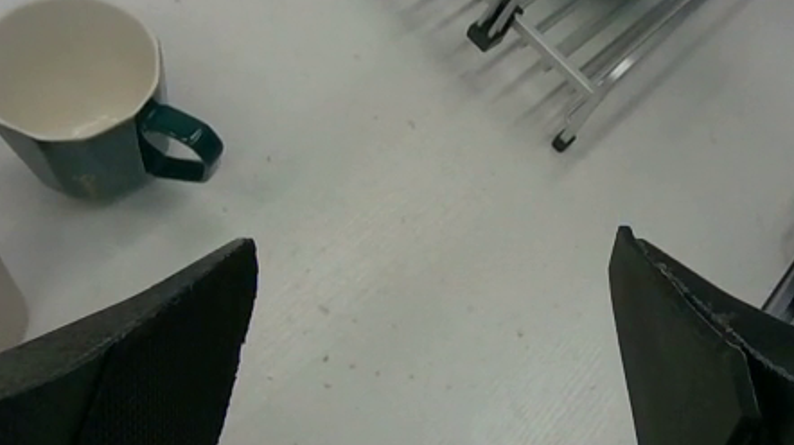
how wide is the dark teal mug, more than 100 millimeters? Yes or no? No.
